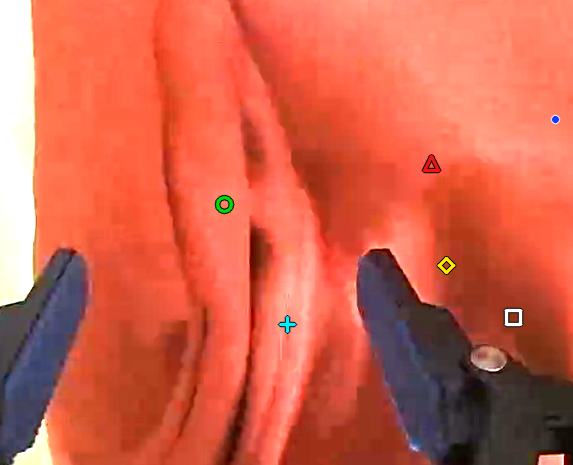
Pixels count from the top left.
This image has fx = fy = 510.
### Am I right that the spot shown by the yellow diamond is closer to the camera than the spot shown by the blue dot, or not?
Nope

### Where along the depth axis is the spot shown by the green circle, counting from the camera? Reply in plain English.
I'd say 13.2 cm.

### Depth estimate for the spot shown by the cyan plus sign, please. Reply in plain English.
Around 13.3 cm.

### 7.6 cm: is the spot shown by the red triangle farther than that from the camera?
Yep

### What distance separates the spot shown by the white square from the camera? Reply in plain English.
10.7 cm, roughly.

